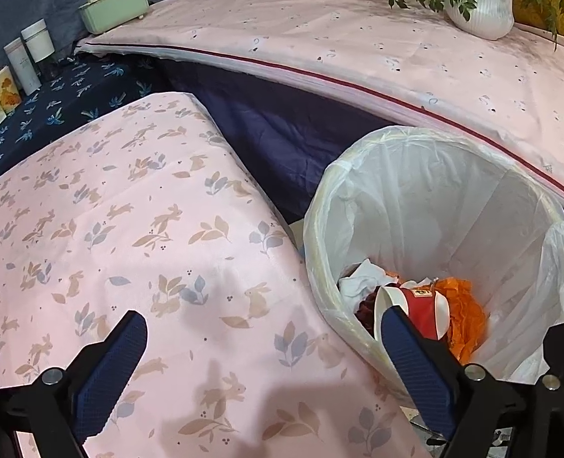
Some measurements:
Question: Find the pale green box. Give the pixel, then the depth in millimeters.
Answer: x=115, y=8, 601mm

